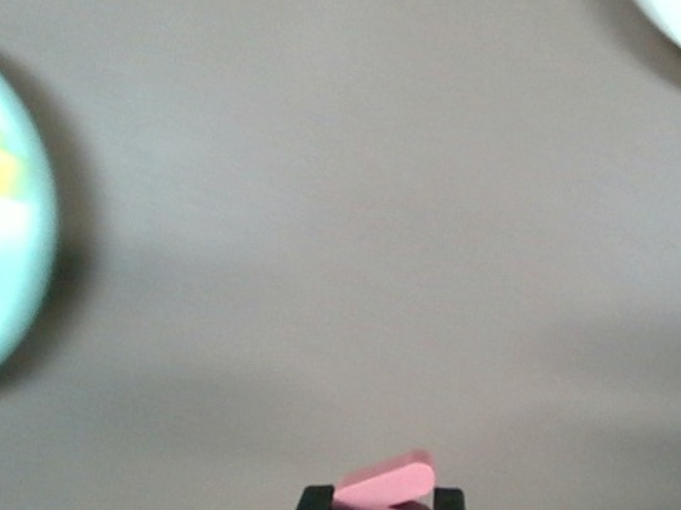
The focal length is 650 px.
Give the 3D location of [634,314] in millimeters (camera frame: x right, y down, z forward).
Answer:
(148, 30, 311)

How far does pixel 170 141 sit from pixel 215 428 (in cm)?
14.9

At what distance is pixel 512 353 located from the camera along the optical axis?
12.60 inches

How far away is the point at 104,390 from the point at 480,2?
275 mm

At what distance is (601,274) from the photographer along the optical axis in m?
0.313

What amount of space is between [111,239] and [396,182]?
149 millimetres

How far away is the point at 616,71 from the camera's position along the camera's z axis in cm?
31.3

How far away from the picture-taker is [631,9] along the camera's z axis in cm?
31.2

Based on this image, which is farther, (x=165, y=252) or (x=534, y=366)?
(x=165, y=252)

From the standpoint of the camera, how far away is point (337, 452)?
0.334 meters

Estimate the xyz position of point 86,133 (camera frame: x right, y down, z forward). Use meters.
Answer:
(-0.128, -0.061, 0.353)

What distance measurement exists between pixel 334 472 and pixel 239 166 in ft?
0.538

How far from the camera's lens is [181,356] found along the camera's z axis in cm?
34.6

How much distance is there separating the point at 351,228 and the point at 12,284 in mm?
170

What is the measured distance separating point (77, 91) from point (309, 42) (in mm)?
121

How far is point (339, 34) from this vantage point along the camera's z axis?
13.15 inches

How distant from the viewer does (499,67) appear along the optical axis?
1.055ft

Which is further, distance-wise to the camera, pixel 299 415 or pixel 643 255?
pixel 299 415

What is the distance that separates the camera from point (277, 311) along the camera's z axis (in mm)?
338

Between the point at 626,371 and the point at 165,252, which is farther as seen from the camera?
the point at 165,252

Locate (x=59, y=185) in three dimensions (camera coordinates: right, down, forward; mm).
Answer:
(-142, -35, 355)
